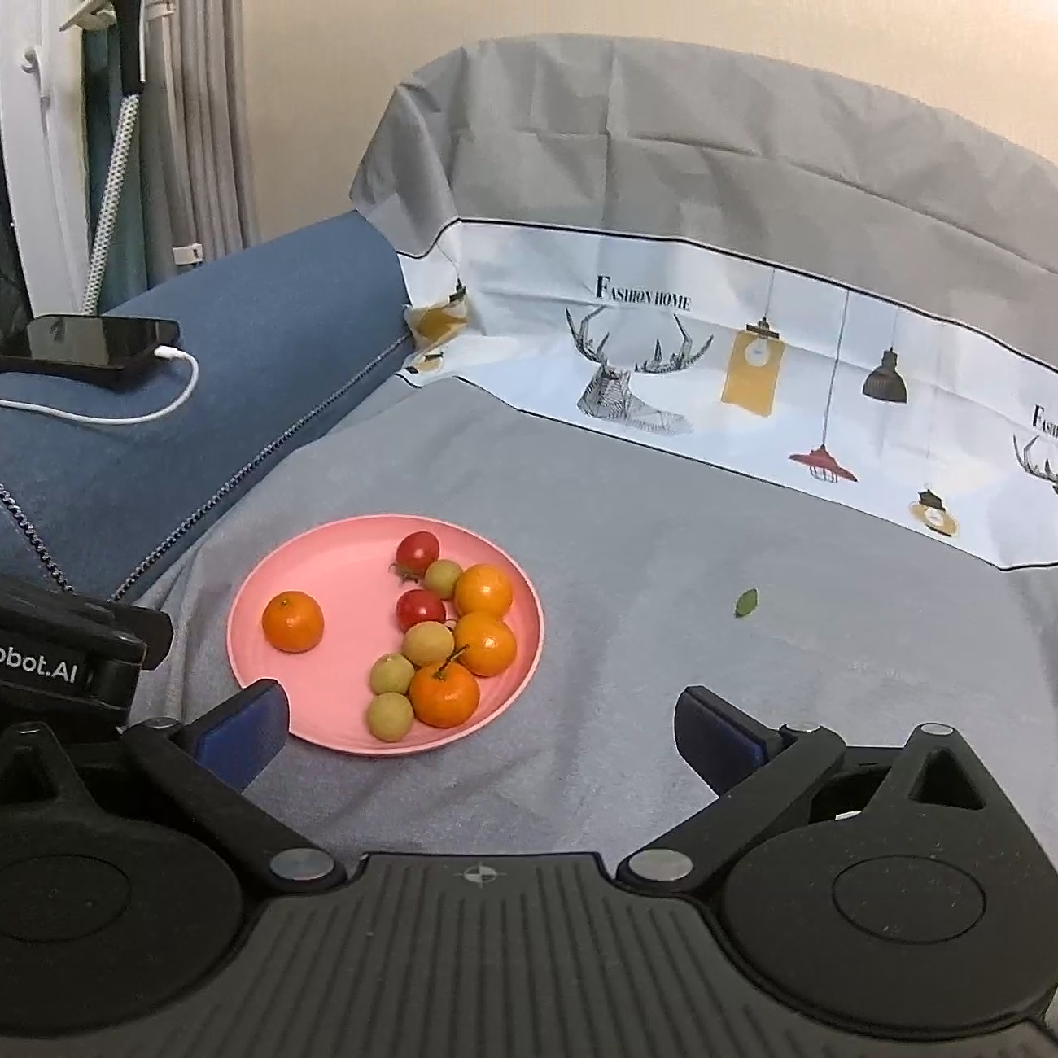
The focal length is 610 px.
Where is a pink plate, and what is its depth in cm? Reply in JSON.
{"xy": [341, 563], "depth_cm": 43.1}
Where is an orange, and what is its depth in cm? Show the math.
Position in the image: (291, 618)
Edge pixels: (292, 591), (292, 652)
Span in the image = 652 - 591 = 61 px
Real span ≈ 3.8 cm
Distance = focal length × real span / span in the image = 610 × 3.8 / 61 = 38.0 cm
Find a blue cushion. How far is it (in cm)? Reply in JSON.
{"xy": [291, 325], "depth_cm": 49.9}
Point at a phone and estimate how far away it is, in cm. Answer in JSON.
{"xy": [102, 351], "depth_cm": 34.5}
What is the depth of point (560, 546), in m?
0.470
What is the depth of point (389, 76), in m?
0.755
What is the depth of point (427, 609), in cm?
37.7
